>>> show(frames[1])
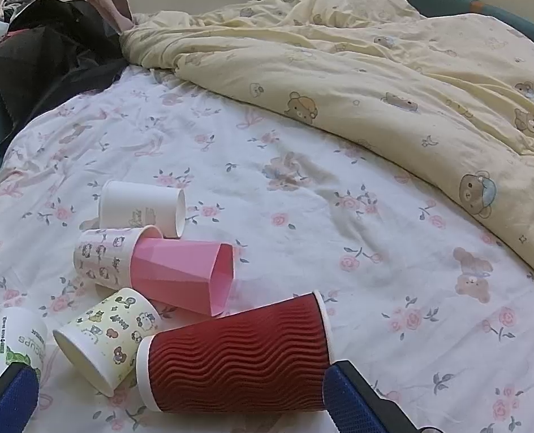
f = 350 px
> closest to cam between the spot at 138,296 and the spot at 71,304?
spot at 138,296
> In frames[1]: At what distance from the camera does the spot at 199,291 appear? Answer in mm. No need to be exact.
269
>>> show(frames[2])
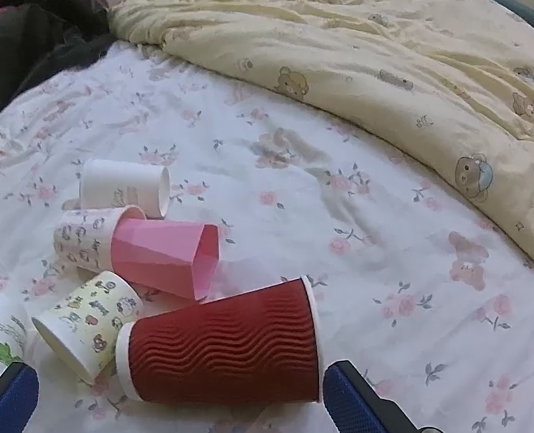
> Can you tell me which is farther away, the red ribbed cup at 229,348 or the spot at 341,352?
spot at 341,352
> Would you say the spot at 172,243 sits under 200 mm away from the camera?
No.
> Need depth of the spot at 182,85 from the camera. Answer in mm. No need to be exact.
580
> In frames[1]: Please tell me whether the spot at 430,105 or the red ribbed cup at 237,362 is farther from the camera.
spot at 430,105
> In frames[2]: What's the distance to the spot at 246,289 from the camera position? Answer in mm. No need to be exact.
300
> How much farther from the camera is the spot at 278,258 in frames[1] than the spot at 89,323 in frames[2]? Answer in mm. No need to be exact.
143
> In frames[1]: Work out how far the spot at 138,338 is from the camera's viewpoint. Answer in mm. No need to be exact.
239
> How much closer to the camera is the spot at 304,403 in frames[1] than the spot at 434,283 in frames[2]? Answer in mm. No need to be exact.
99
